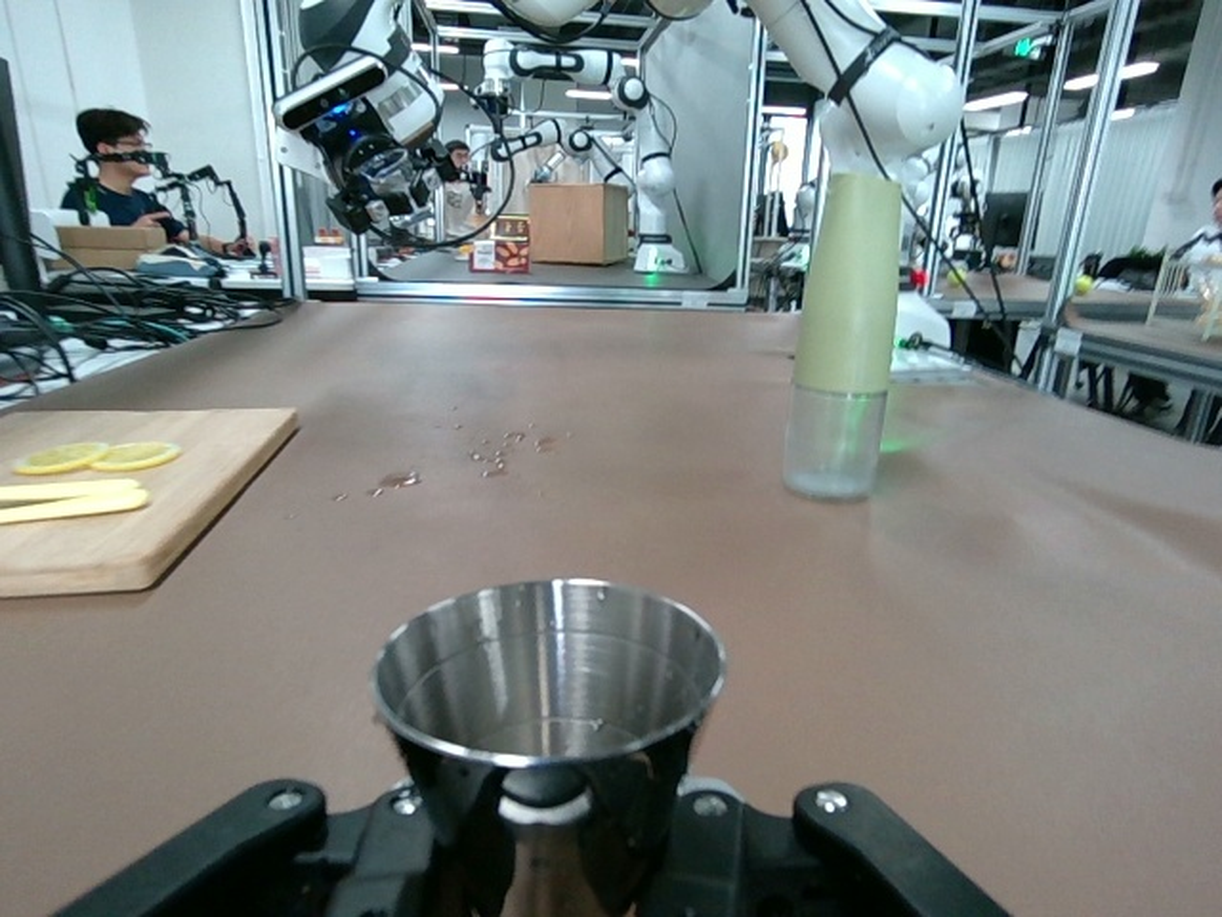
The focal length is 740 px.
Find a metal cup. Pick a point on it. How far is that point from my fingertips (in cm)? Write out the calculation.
Where the fingertips would meet: at (571, 746), depth ≈ 16.4 cm
Metal cup: at (541, 705), depth ≈ 13.6 cm
Forward = object depth - fingertip depth = 13.6 - 16.4 = -2.8 cm
Right of the fingertips ≈ -0.4 cm
Down from the fingertips ≈ -1.8 cm
Total distance = √(forward² + right² + down²) = √((-2.8)² + (-0.4)² + (-1.8)²) = 3.4 cm
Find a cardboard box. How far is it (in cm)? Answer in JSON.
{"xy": [100, 247], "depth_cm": 242.3}
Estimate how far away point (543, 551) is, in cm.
46.6
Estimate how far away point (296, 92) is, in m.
0.851
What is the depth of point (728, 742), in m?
0.301
